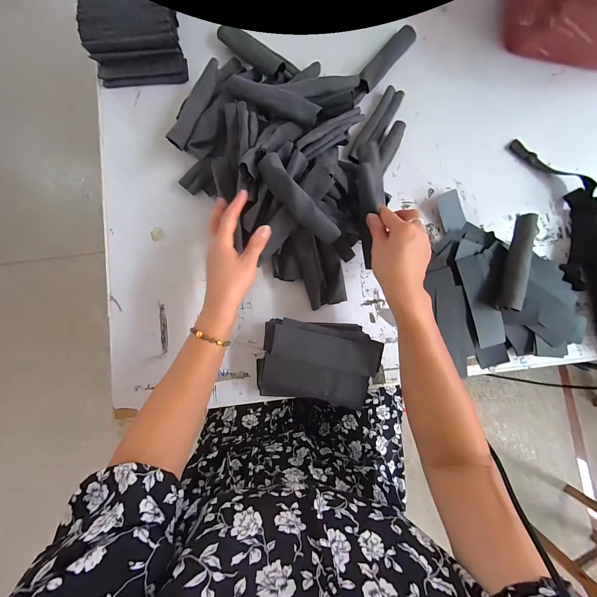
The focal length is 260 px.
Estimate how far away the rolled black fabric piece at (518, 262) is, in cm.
40.2
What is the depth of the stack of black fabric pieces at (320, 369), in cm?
40.4
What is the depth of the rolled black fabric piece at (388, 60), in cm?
47.3
